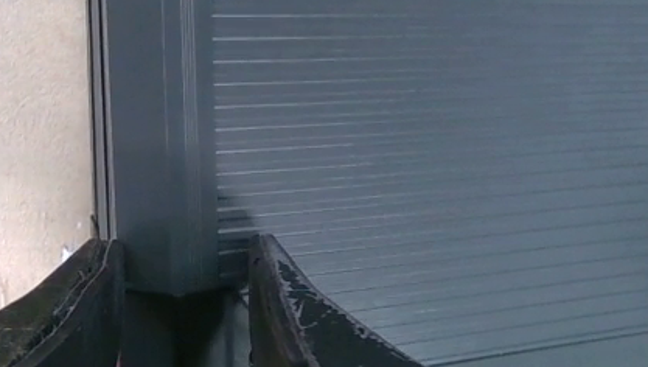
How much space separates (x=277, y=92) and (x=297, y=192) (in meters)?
0.02

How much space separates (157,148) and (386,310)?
6.7 centimetres

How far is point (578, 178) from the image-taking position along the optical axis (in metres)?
0.18

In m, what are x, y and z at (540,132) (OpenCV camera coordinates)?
(0.053, -0.013, 0.176)

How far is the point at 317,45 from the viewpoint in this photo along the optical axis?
14.9 centimetres

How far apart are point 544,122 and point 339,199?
0.191ft

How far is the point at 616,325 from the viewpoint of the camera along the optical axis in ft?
0.63

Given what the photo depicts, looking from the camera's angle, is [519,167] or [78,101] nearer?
[519,167]

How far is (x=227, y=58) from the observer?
0.462 feet

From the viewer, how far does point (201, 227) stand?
0.14 metres

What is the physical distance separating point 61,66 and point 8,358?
0.16 meters

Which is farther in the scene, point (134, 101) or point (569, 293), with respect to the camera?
point (569, 293)

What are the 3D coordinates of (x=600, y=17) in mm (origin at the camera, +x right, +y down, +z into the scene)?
(69, -42, 179)

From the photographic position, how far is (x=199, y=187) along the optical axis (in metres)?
0.14

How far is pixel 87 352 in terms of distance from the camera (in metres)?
0.10

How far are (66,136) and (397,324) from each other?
0.13 metres

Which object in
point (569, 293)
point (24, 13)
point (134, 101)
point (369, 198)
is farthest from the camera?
point (24, 13)

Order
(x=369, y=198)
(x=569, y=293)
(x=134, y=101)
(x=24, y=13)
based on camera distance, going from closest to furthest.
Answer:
1. (x=134, y=101)
2. (x=369, y=198)
3. (x=569, y=293)
4. (x=24, y=13)

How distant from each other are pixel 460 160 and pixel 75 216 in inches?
5.31

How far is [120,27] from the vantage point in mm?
136

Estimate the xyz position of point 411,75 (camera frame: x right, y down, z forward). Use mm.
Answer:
(20, -25, 159)

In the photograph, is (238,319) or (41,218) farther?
(41,218)

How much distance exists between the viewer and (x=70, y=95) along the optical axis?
220 mm
